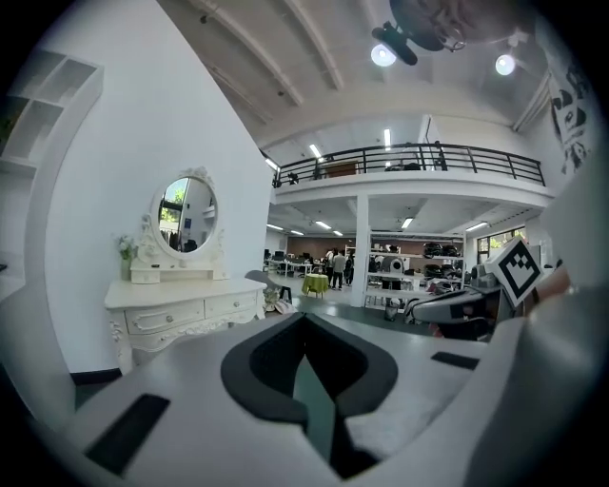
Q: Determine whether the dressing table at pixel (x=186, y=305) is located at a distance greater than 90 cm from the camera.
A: no
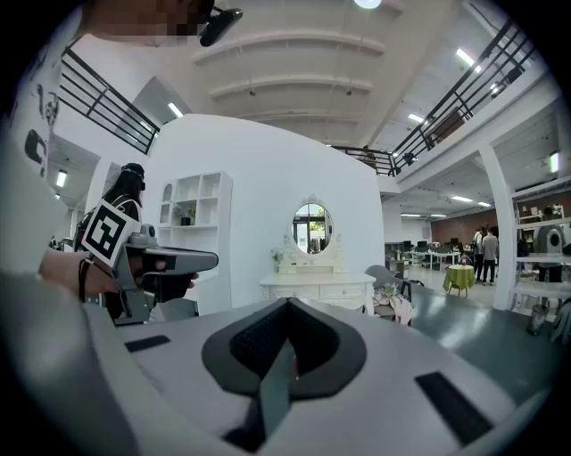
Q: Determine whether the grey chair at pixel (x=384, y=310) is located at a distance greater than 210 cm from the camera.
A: no
